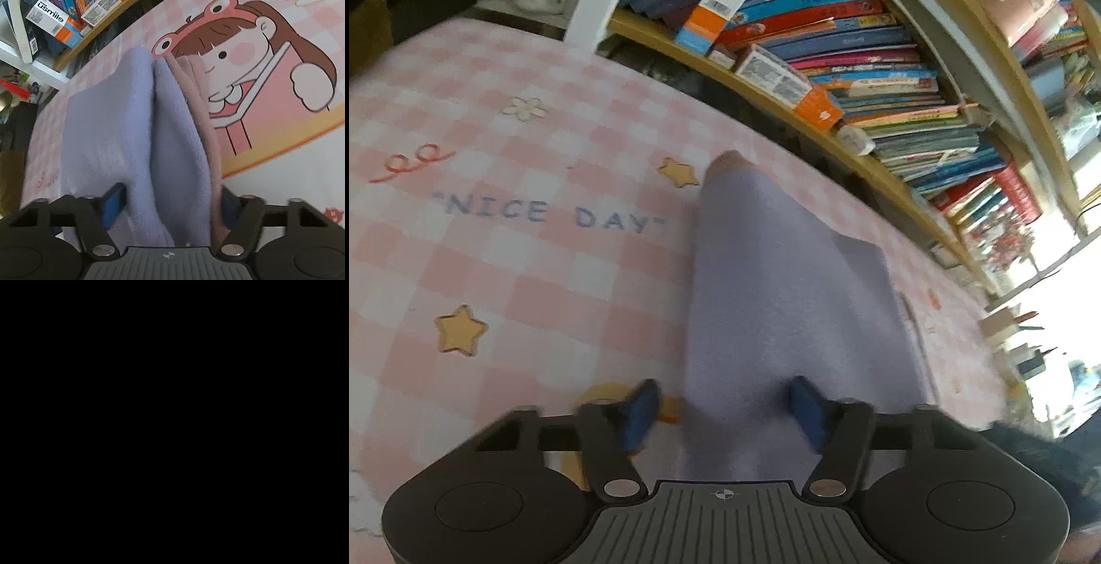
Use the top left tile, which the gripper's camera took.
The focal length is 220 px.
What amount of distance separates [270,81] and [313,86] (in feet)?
0.126

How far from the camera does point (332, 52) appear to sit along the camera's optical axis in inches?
5.33

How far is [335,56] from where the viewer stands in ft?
0.437

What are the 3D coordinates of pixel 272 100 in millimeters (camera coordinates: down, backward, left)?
(-31, -161, -80)

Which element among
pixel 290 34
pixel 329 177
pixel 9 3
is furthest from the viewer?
pixel 9 3

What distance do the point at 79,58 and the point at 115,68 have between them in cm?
24.3

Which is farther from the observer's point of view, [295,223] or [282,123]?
[282,123]

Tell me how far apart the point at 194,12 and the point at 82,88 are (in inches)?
10.41

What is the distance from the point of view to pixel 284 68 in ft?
0.529

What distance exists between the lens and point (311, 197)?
0.120 meters

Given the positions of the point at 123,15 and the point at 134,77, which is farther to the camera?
the point at 123,15

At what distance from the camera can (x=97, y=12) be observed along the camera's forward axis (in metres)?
0.375

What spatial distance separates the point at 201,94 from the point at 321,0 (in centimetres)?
16.8

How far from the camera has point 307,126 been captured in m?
0.136

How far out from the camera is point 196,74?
20.4 cm

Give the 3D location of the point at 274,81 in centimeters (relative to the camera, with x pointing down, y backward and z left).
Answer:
(-4.8, -16.5, -8.5)

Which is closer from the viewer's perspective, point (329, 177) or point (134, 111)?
point (329, 177)

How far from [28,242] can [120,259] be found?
1.20 inches

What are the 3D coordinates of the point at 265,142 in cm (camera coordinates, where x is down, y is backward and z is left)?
(0.2, -15.4, -6.9)

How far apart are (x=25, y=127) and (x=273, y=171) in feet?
2.232

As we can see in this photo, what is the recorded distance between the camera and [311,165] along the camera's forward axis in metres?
0.127

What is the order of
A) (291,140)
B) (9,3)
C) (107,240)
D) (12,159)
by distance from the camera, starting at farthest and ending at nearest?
(12,159) > (9,3) > (291,140) > (107,240)

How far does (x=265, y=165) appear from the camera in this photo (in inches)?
5.84
